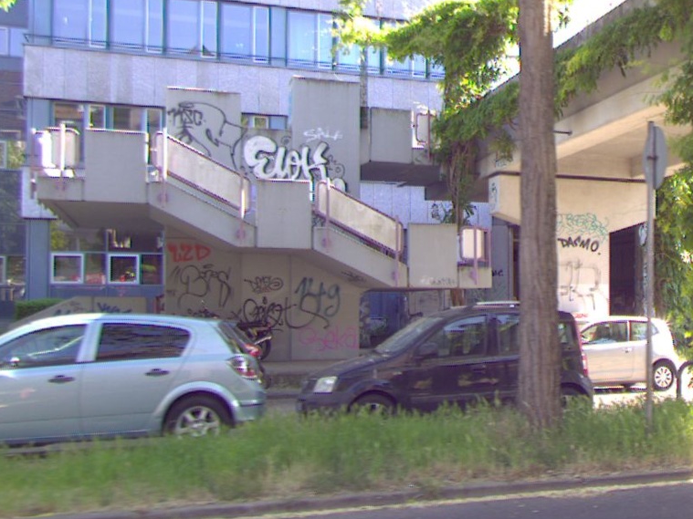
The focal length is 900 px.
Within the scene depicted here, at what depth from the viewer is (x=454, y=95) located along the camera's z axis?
69.7 ft

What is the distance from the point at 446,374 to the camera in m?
9.91

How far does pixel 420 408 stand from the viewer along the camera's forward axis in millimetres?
9172

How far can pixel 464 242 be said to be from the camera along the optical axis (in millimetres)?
18926

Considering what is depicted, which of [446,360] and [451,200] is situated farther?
[451,200]

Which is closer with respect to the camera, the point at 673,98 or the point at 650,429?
the point at 650,429

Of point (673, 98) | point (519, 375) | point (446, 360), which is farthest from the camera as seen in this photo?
point (673, 98)

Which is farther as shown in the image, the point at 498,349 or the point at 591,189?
the point at 591,189

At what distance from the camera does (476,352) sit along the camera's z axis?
10.2 m

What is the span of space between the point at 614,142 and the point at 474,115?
3.86 metres

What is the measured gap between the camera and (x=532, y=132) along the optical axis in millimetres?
8378

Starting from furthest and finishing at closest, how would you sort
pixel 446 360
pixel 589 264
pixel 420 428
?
pixel 589 264, pixel 446 360, pixel 420 428

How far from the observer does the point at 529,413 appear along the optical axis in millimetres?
8219

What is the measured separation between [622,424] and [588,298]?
13.8m

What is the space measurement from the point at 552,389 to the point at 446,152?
14.4m

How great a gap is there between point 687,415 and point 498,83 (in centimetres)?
1232

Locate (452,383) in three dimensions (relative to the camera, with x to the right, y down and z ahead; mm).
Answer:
(1184, 1320, 9869)

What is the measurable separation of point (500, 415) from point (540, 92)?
296cm

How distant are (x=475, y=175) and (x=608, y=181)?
3609 millimetres

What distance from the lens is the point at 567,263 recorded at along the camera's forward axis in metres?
21.5

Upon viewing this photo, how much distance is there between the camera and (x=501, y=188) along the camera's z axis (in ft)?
69.6

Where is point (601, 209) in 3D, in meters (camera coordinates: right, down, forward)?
(6.33, -1.21, 21.64)

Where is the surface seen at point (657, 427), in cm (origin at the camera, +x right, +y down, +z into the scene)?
(296, 154, 816)
